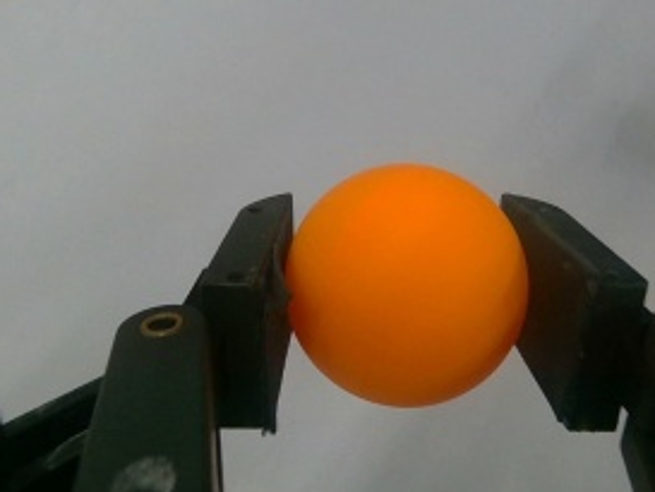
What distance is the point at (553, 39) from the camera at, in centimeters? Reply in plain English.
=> The z-distance from the camera to the point at (553, 39) is 30.4 cm.
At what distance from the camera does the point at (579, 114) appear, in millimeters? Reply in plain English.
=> From the lens, the point at (579, 114) is about 273 mm away.
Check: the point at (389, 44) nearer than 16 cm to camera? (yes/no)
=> no
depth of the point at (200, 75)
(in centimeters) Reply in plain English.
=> The depth of the point at (200, 75) is 27.6 cm.
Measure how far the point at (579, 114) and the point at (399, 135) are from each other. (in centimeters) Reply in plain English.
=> The 3D distance between the point at (579, 114) and the point at (399, 135) comes to 10.1 cm.
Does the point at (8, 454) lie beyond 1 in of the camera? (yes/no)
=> yes
